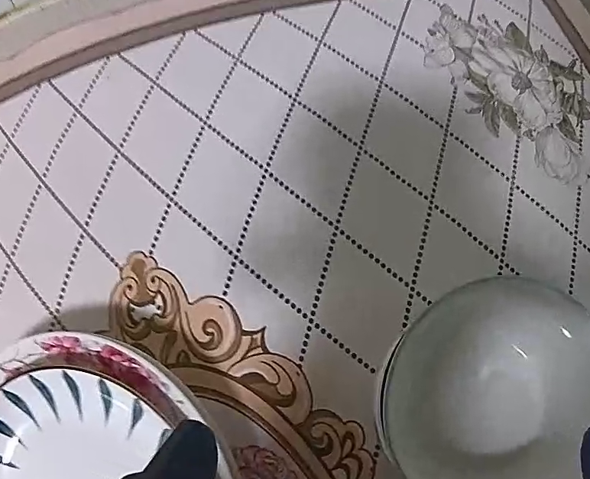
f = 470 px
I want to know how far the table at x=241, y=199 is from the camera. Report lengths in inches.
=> ~12.3 inches
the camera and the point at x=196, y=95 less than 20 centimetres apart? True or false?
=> false
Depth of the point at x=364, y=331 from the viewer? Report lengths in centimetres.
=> ~28.3 centimetres
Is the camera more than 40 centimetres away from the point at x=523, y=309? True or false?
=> false
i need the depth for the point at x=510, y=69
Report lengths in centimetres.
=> ~35.1 centimetres
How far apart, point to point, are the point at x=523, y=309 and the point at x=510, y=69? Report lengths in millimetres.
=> ~247 millimetres
